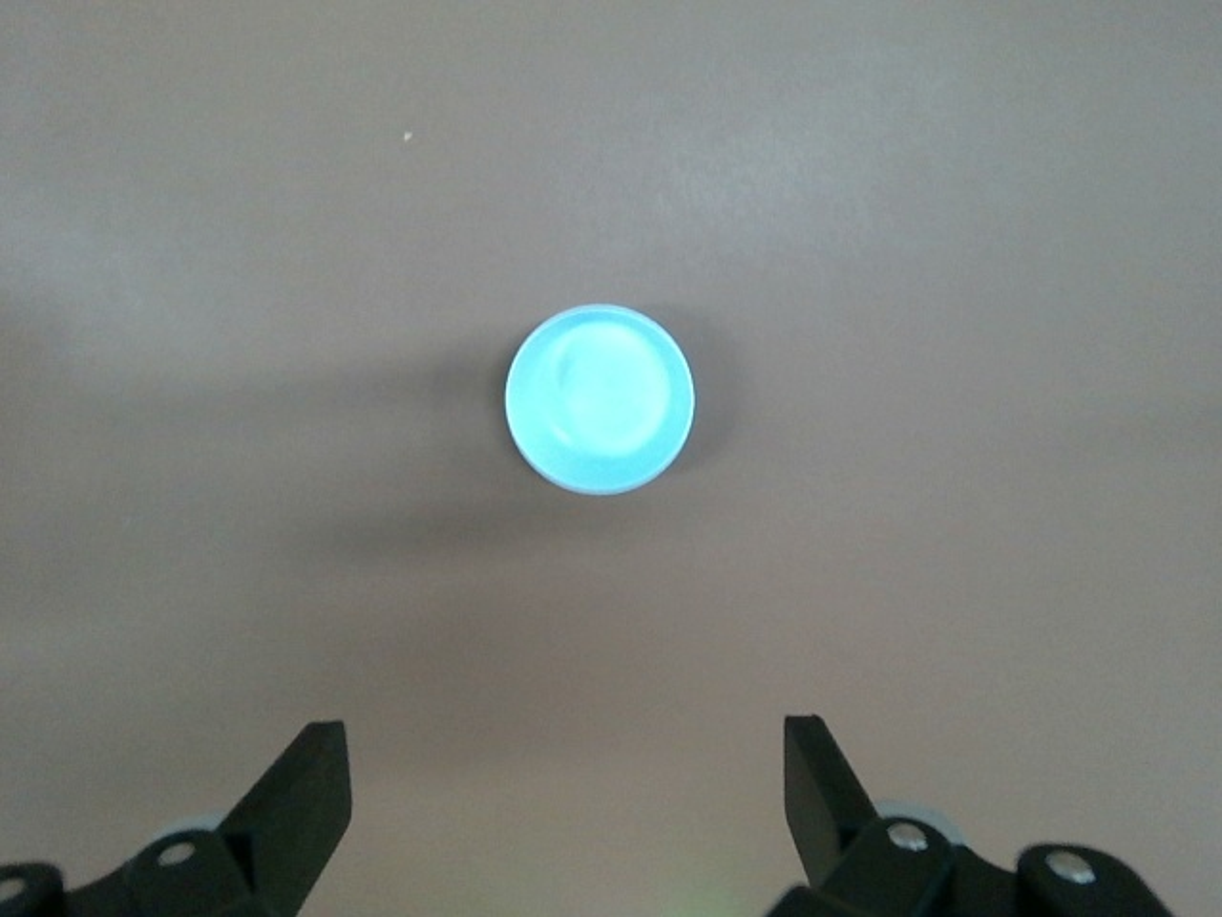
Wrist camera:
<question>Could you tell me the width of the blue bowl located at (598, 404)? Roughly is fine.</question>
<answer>13 cm</answer>
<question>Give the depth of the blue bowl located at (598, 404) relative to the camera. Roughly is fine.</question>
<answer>51 cm</answer>
